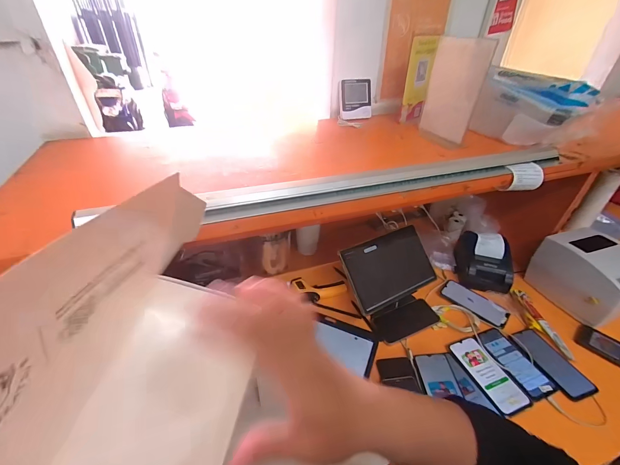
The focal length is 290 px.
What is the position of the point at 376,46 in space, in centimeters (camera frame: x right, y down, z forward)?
(18.1, -50.5, 79.8)

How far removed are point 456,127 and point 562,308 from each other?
0.594 meters

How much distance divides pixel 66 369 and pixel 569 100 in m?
0.991

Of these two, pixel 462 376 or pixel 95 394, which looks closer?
pixel 95 394

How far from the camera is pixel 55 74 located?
0.605 metres

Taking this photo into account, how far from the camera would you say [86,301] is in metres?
0.182

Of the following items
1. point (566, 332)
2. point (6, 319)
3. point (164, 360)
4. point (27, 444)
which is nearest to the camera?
point (6, 319)

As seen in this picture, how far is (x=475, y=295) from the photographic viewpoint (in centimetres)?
81.7

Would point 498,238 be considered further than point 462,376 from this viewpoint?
Yes

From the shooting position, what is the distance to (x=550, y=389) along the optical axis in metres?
0.623

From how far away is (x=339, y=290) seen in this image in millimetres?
862

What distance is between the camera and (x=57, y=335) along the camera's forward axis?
168 millimetres

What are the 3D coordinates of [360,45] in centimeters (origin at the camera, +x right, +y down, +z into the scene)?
(13.5, -49.8, 78.4)

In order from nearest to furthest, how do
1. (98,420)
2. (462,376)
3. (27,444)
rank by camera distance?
1. (27,444)
2. (98,420)
3. (462,376)

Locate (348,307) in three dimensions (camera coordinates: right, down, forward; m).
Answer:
(0.110, 0.212, 0.834)

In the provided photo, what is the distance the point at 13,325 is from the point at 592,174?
1115mm

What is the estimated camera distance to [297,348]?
0.701 ft

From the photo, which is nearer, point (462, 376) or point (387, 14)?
point (462, 376)

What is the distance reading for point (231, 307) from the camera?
0.223 m

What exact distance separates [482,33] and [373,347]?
0.952 m

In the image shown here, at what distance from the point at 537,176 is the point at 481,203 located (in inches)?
18.13

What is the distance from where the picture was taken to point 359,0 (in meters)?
0.729

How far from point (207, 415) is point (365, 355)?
1.527 ft
